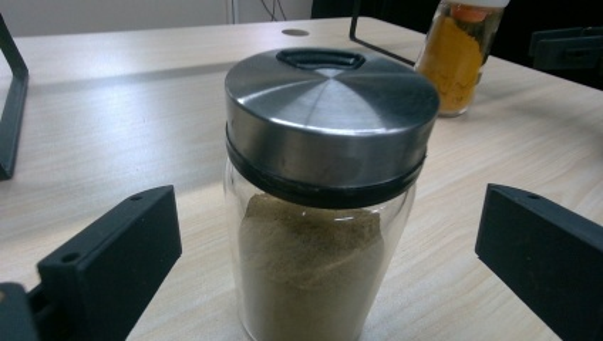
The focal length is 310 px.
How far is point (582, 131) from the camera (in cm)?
36.9
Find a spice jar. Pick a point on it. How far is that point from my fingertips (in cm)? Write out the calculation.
Where the fingertips would meet: at (327, 191), depth ≈ 11.4 cm
Spice jar: at (451, 60), depth ≈ 34.9 cm
Ahead = object depth - fingertip depth = 34.9 - 11.4 = 23.5 cm
Right of the fingertips ≈ 16.1 cm
Down from the fingertips ≈ -13.3 cm
Distance = √(ahead² + right² + down²) = √(23.5² + 16.1² + (-13.3)²) = 31.4 cm
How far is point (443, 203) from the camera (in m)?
0.239
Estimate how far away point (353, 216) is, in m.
0.091
